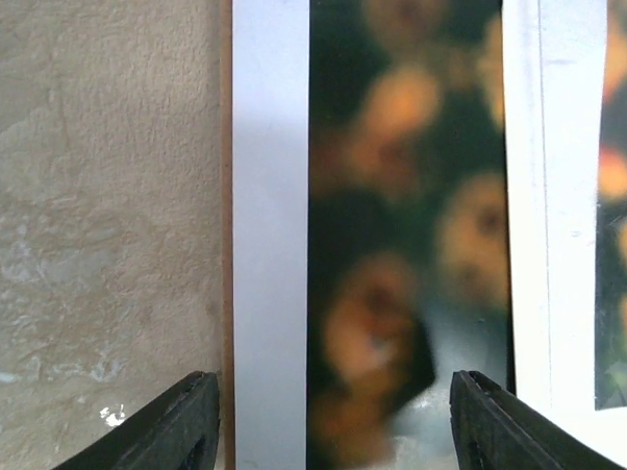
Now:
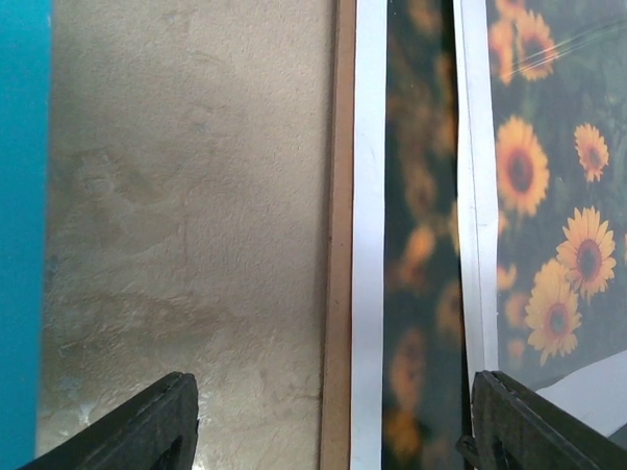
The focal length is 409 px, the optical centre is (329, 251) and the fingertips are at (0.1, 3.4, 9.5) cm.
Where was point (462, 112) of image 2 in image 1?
out of view
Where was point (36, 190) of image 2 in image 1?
out of view
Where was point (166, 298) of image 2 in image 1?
[45, 199]
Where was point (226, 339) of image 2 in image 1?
[146, 258]
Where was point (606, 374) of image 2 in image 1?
out of view
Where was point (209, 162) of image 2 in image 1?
out of view
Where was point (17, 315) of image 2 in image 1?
out of view
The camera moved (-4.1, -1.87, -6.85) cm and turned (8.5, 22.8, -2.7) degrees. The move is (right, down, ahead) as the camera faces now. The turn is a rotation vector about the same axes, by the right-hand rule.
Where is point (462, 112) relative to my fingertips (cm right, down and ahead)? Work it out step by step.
Match in image 1: out of view, so can't triangulate
Estimated depth ≈ 19.8 cm
Right of the camera = (x − centre x) × depth / focal length = (462 − 329) × 19.8 / 409 = 6.4 cm
Down from the camera = (y − centre y) × depth / focal length = (112 − 251) × 19.8 / 409 = -6.7 cm
From the fingertips = (right, down, depth) − fingertips = (6.4, -6.7, 19.8) − (0.1, 3.4, 9.5) = (6.3, -10.1, 10.3) cm
Would the fingertips close on that exact spot? no
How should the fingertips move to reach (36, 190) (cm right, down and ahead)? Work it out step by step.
Match in image 1: out of view, so can't triangulate
Estimated depth ≈ 10.3 cm
Right of the camera = (x − centre x) × depth / focal length = (36 − 329) × 10.3 / 409 = -7.4 cm
Down from the camera = (y − centre y) × depth / focal length = (190 − 251) × 10.3 / 409 = -1.5 cm
From the fingertips = (right, down, depth) − fingertips = (-7.4, -1.5, 10.3) − (0.1, 3.4, 9.5) = (-7.5, -4.9, 0.8) cm
Would the fingertips close on that exact spot? no
